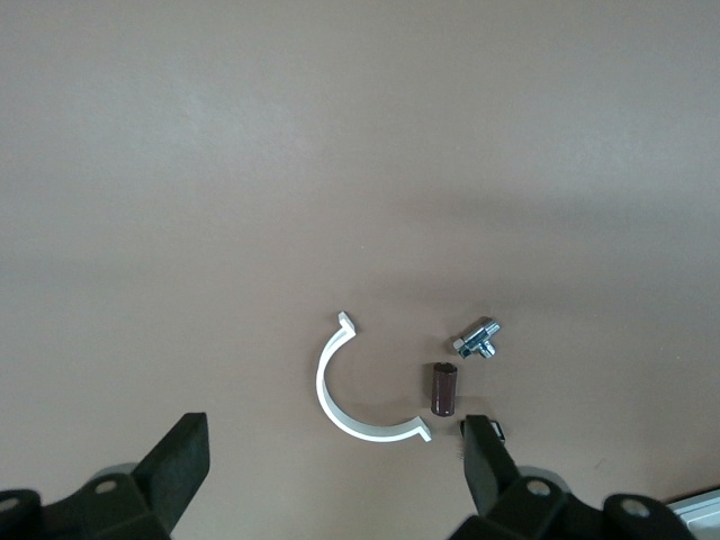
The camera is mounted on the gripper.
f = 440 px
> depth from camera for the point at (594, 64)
about 46.8 centimetres
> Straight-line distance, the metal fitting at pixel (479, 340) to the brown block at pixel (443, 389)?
about 7.6 centimetres
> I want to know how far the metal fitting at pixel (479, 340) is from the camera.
about 52.7 centimetres
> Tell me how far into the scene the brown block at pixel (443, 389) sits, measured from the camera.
about 53.8 centimetres
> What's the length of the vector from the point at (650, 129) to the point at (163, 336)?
about 62.4 centimetres
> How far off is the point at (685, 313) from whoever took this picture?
about 53.8 centimetres
